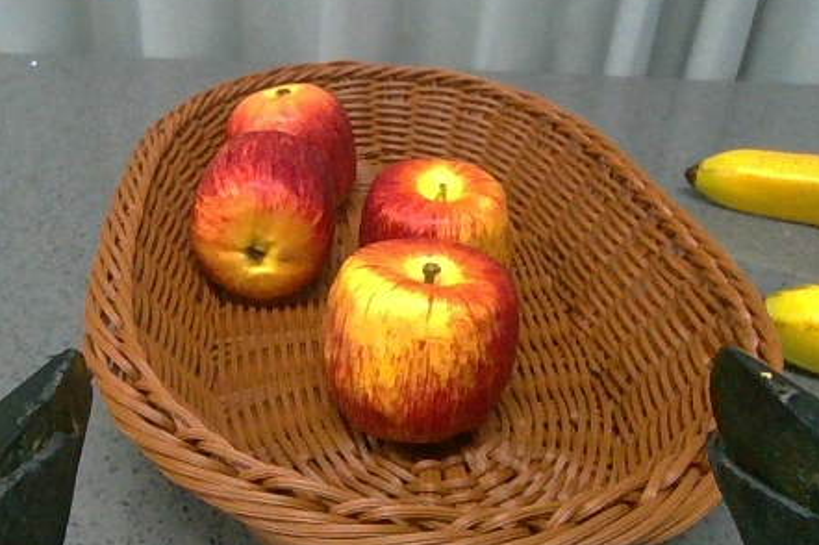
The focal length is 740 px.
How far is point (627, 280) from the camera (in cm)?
31.6
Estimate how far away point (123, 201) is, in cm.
31.1
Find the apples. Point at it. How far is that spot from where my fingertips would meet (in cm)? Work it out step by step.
Where the fingertips would meet: at (386, 361), depth ≈ 10.2 cm
Apples: at (421, 332), depth ≈ 22.8 cm
Forward = object depth − fingertip depth = 22.8 − 10.2 = 12.6 cm
Right of the fingertips ≈ 2.2 cm
Down from the fingertips ≈ 1.8 cm
Total distance = √(forward² + right² + down²) = √(12.6² + 2.2² + 1.8²) = 12.9 cm
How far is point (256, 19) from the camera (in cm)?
68.3
